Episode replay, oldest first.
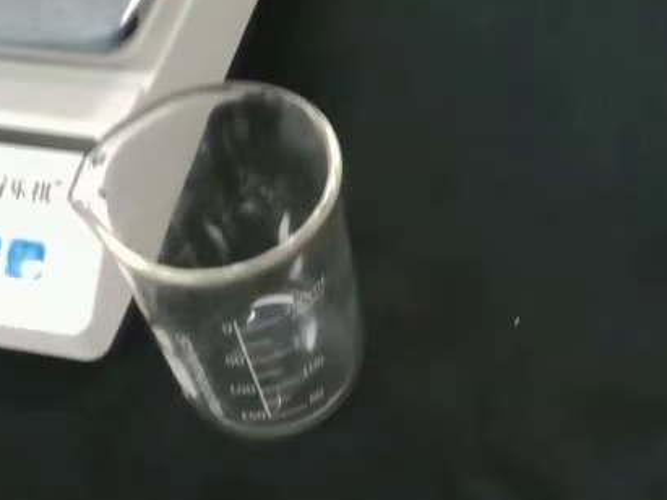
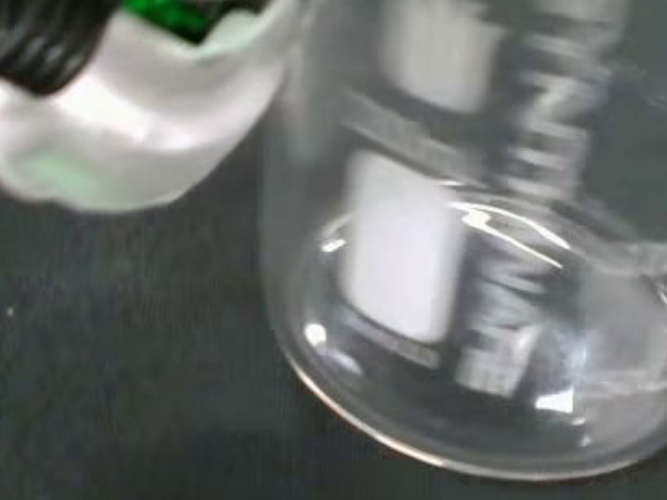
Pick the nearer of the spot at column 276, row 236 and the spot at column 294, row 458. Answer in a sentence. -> Checking the spot at column 276, row 236 against the spot at column 294, row 458, the one with less depth is the spot at column 294, row 458.
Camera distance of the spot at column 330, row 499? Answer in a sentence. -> The spot at column 330, row 499 sits 119 millimetres from the camera.
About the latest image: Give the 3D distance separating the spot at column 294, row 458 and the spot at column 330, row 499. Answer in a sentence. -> The spot at column 294, row 458 and the spot at column 330, row 499 sit about 7 millimetres from each other.
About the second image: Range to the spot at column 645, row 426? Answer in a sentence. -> From the look of it, the spot at column 645, row 426 is 130 millimetres from the camera.
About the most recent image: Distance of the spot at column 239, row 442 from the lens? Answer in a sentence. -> The spot at column 239, row 442 sits 124 millimetres from the camera.
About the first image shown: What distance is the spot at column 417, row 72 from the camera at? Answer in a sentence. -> The camera sees the spot at column 417, row 72 at a depth of 407 millimetres.
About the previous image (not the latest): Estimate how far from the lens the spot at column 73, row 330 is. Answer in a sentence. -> From the lens, the spot at column 73, row 330 is about 320 millimetres away.
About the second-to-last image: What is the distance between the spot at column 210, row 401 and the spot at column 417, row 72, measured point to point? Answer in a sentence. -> The segment joining the spot at column 210, row 401 and the spot at column 417, row 72 has a length of 173 millimetres.
